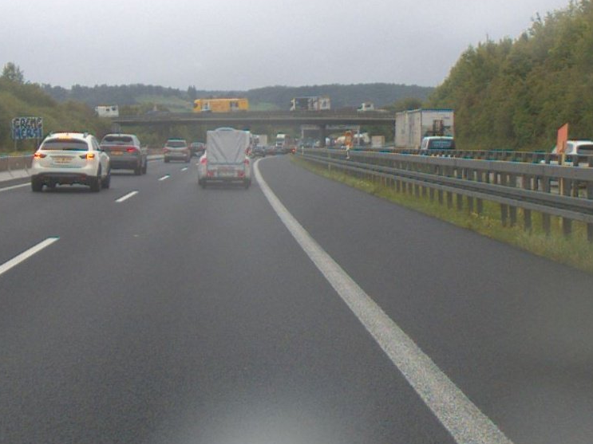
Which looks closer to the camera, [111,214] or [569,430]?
[569,430]

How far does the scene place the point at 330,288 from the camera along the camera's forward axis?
536 inches

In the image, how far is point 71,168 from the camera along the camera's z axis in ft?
118

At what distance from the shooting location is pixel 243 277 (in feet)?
48.8

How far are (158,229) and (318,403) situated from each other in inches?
581

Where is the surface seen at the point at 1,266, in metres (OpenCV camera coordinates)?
(-3.59, 0.52, 15.63)

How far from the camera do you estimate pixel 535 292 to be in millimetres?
13540

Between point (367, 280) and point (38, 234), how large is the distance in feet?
26.1

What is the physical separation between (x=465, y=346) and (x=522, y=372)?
1.06m

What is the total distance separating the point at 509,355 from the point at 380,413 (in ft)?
8.44

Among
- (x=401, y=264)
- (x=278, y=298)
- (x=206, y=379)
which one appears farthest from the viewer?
(x=401, y=264)

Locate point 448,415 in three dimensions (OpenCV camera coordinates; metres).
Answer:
(0.86, 1.05, 7.45)

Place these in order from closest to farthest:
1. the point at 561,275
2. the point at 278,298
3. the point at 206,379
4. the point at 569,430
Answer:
1. the point at 569,430
2. the point at 206,379
3. the point at 278,298
4. the point at 561,275

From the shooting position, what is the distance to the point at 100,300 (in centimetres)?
1237

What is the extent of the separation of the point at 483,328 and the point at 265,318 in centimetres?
189

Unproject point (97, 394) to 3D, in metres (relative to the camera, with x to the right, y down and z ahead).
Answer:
(-1.21, 1.00, 7.86)

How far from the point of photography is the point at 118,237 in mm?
20070

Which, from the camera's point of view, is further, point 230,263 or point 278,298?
point 230,263

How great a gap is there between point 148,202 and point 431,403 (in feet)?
80.8

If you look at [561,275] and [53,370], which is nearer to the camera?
[53,370]

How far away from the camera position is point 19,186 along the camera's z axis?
131 feet

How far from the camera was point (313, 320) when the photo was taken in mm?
11113

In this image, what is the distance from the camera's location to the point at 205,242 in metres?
19.6
